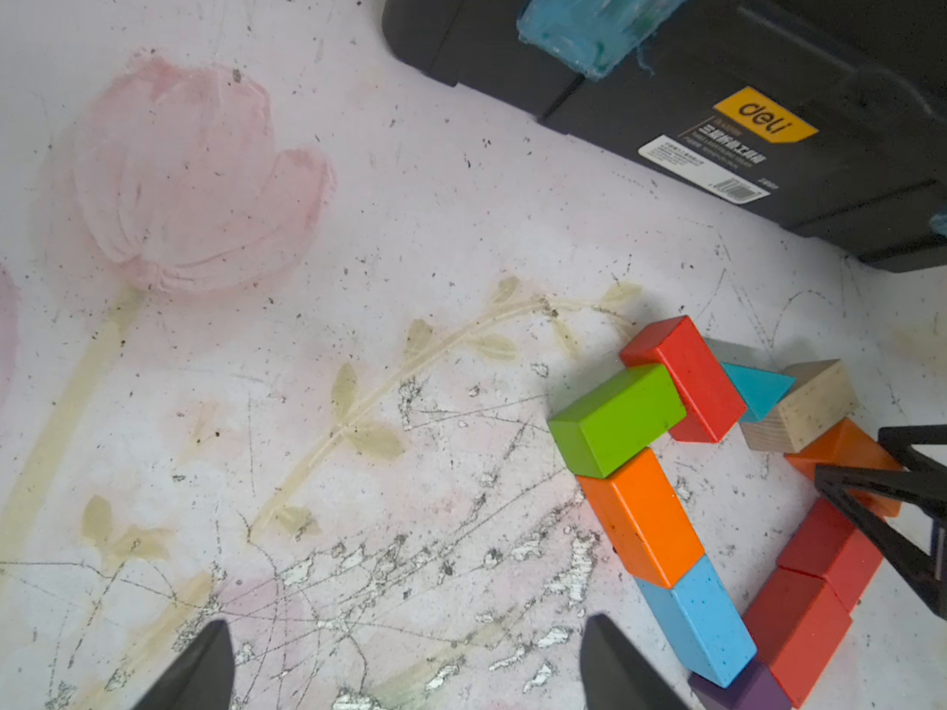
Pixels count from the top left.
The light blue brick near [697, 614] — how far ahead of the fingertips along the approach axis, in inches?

Approx. 4.3 inches.

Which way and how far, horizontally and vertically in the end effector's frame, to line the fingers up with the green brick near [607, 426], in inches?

Right: 3.8 inches / down: 2.0 inches.

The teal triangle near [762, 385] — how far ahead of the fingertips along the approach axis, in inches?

Approx. 7.1 inches.

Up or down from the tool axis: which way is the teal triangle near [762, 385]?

Down.

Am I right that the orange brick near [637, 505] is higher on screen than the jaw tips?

Yes.

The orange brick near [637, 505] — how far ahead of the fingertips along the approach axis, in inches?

Approx. 5.1 inches.

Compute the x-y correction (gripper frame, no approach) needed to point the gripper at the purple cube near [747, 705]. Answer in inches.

Right: 6.7 inches / down: 6.7 inches.

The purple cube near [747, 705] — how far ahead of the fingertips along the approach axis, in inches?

Approx. 3.6 inches.

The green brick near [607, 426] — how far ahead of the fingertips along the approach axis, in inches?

Approx. 5.8 inches.

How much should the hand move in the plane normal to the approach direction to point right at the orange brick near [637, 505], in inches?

Right: 4.4 inches / down: 3.3 inches.

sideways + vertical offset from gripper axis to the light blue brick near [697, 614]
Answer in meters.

Right: 0.144 meters / down: 0.132 meters.

